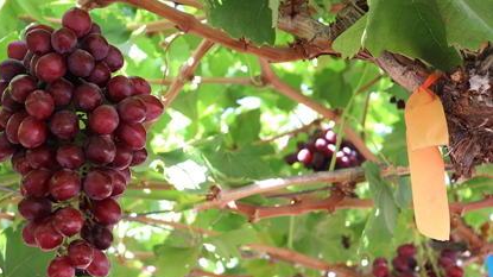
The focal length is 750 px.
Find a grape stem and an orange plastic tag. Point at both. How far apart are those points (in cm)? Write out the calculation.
Grape stem: at (422, 265), depth ≈ 97.6 cm
Orange plastic tag: at (428, 161), depth ≈ 63.8 cm
Offset across the image ≈ 15.3 cm
Depth offset = 97.6 - 63.8 = 33.8 cm
Distance = sqrt(offset across the image^2 + depth offset^2) = sqrt(15.3^2 + 33.8^2) = 37.1 cm
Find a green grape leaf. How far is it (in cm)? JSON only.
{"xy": [379, 211], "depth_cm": 77.8}
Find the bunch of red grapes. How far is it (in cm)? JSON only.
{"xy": [69, 139], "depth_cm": 58.7}
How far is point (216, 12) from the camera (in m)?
0.637
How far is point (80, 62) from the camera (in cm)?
58.6
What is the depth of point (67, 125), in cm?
57.1
